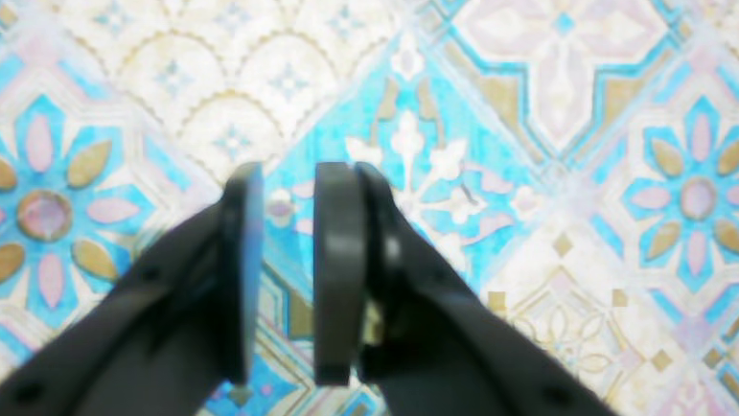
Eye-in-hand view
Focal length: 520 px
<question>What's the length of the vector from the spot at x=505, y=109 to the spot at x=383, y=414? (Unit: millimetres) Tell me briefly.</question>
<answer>About 121 millimeters, straight-line.</answer>
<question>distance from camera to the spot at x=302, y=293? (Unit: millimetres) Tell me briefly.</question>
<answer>183 millimeters from the camera.</answer>
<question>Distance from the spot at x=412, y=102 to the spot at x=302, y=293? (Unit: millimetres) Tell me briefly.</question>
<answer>Just about 79 millimeters.</answer>
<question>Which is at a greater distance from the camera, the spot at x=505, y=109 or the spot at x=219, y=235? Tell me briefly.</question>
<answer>The spot at x=505, y=109, I'd say.</answer>
